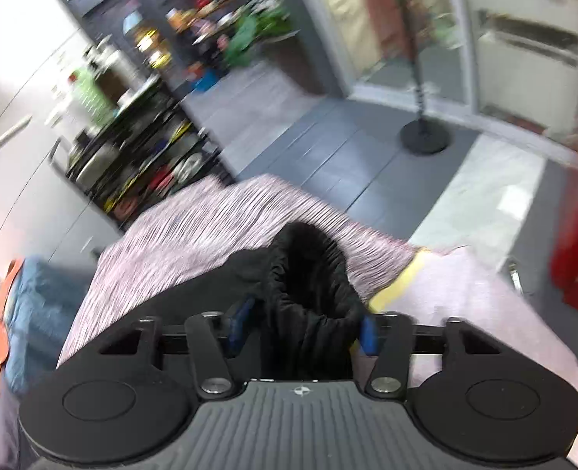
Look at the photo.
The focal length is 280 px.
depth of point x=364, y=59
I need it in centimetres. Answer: around 149.1 cm
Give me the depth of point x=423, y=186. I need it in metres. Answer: around 1.032 m
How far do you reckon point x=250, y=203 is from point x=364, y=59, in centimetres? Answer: around 169.2 cm
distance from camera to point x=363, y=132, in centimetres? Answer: around 135.7 cm
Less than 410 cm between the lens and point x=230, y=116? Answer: yes
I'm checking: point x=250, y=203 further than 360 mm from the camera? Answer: no
